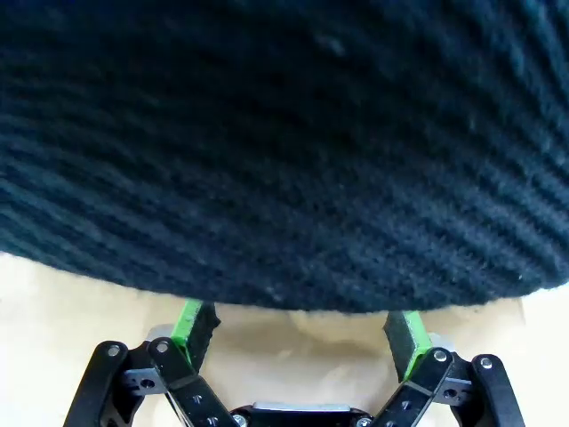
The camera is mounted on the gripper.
Input: Estimate depth: the surface at (339, 377).
Output: 22.3cm
Input: Estimate depth: the surface at (135, 391).
Output: 10.2cm
Input: Estimate depth: the surface at (435, 353).
Output: 10.7cm
Input: Estimate depth: the surface at (69, 303).
Output: 25.2cm
Input: Estimate depth: the surface at (131, 392).
Output: 10.1cm
